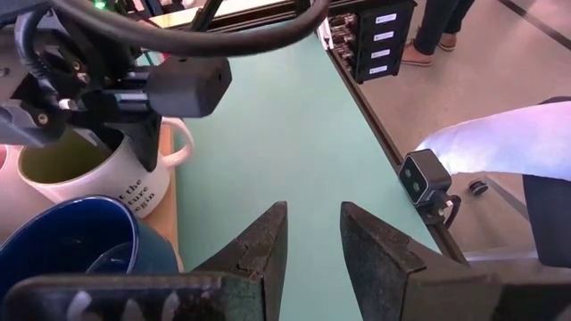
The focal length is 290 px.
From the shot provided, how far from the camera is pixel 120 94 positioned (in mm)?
191

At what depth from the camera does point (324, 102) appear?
434 mm

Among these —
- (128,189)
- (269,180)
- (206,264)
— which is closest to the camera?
(206,264)

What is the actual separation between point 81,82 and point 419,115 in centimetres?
154.5

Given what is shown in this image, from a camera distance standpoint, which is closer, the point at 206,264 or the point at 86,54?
the point at 206,264

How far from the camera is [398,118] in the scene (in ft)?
4.85

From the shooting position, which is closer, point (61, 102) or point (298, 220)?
point (61, 102)

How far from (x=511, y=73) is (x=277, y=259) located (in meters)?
2.04

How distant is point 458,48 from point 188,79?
2.06m

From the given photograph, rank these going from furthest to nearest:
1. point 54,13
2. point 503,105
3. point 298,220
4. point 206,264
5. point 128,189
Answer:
point 503,105 → point 298,220 → point 128,189 → point 54,13 → point 206,264

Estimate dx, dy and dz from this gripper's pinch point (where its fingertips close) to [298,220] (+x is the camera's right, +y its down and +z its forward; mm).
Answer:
(1, 45, 213)

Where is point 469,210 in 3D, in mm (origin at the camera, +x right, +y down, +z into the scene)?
(740, 194, 1167)

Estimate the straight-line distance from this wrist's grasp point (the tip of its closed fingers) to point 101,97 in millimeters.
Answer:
171

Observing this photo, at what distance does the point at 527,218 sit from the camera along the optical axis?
3.506 feet

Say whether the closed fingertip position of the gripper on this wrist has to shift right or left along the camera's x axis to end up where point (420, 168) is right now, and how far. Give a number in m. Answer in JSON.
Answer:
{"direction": "right", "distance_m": 0.121}

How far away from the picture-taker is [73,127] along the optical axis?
0.697 feet

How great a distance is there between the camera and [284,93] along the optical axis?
0.46 m

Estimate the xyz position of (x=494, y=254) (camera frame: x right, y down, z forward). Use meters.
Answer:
(0.685, 0.302, 0.947)

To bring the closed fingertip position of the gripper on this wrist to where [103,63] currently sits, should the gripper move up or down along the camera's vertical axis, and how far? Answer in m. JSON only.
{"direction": "up", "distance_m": 0.083}

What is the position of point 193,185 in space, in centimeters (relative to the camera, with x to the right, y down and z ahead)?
(-12.0, 2.9, 36.6)

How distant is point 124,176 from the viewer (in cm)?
24.7

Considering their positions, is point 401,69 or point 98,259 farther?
point 401,69

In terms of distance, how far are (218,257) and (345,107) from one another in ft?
1.26

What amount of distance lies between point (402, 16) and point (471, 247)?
2.959 feet

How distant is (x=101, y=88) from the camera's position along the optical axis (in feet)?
0.61

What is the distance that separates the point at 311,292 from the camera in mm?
277
